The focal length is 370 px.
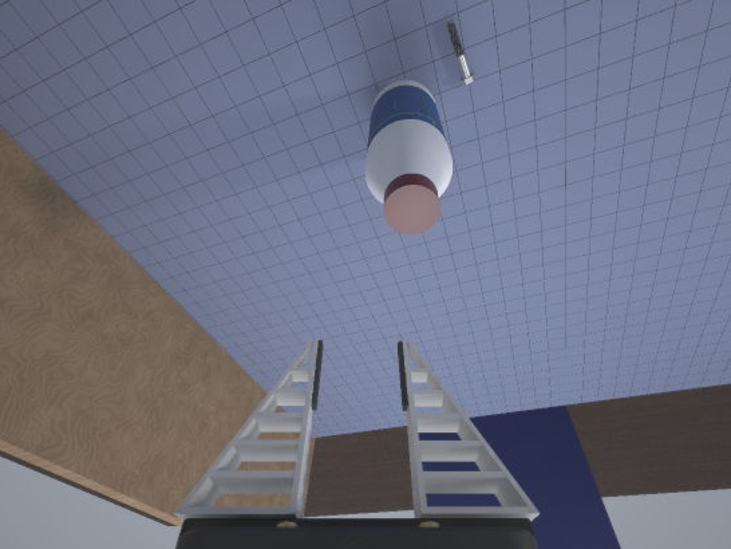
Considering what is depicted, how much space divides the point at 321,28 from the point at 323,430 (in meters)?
0.625

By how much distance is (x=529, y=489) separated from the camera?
1136 mm

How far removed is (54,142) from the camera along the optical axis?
1.104 feet

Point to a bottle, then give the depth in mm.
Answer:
[407,157], 204 mm

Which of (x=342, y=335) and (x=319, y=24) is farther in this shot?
(x=342, y=335)

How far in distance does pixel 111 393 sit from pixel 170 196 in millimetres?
203

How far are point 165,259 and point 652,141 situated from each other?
0.490 metres

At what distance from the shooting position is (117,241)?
40.7cm

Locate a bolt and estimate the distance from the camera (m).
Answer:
(459,55), 0.272 m

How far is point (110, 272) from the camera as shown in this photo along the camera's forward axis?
39.1 cm

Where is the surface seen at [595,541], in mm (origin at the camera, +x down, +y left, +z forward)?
(750, -642, 991)

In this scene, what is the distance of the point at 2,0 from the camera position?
0.886ft

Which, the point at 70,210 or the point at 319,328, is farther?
the point at 319,328

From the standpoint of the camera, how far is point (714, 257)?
38.3 cm

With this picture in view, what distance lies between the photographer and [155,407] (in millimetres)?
400

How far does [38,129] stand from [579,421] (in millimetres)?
2913

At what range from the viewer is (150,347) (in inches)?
16.28

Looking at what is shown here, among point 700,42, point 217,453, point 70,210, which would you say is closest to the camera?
point 700,42

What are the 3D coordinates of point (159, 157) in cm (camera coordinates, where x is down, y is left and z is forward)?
(-10.6, 18.8, 34.1)
